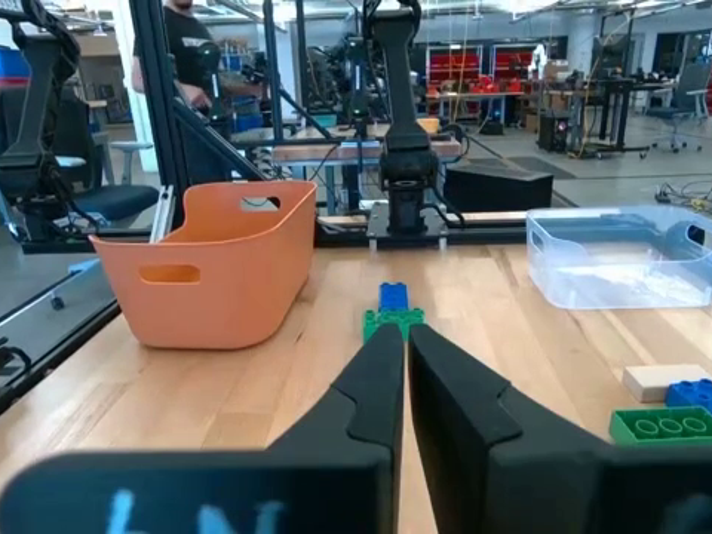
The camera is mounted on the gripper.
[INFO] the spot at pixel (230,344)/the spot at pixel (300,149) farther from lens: the spot at pixel (300,149)
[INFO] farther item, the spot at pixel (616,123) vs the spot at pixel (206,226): the spot at pixel (616,123)
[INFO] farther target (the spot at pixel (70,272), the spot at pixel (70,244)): the spot at pixel (70,272)
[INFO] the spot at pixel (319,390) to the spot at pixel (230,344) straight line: 121mm
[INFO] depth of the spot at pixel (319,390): 404mm
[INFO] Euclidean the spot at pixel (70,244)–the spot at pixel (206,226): 286mm
